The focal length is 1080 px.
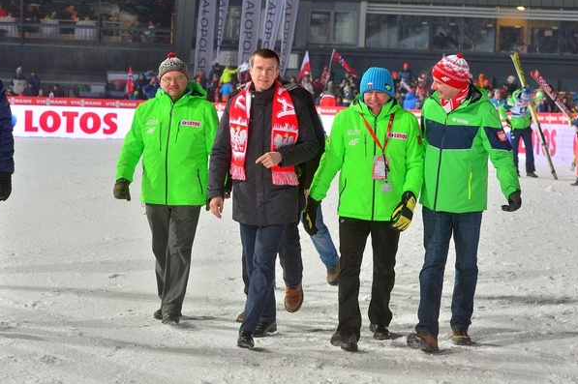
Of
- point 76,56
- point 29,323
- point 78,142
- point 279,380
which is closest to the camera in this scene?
point 279,380

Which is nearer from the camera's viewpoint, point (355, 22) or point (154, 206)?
point (154, 206)

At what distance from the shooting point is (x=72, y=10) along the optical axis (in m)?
36.2

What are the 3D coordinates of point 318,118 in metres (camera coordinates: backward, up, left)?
(-5.97, 0.41, -0.16)

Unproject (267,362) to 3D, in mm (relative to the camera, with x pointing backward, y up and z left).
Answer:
(-5443, -857, 107)

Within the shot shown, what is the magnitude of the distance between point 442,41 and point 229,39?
7.42 m

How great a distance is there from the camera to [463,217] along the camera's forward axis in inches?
229

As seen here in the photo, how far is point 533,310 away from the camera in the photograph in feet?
22.3

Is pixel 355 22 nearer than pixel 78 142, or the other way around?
pixel 78 142

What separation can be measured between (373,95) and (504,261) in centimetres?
324

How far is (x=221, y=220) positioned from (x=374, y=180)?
5024 millimetres

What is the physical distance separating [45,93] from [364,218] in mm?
27219

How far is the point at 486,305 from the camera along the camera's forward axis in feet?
23.0

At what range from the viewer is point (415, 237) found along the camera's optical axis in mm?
9762

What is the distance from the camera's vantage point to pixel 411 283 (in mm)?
7654

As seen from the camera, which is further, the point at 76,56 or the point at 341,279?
the point at 76,56

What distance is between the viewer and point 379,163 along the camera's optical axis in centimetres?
577

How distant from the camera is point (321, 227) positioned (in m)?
7.37

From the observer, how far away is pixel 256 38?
29.7 m

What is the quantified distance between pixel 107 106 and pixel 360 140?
1830cm

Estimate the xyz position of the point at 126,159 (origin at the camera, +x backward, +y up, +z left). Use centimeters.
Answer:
(-650, 20, 98)

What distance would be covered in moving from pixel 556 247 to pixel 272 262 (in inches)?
170

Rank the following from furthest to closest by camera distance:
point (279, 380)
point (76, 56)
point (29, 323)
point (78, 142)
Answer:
point (76, 56) > point (78, 142) > point (29, 323) > point (279, 380)
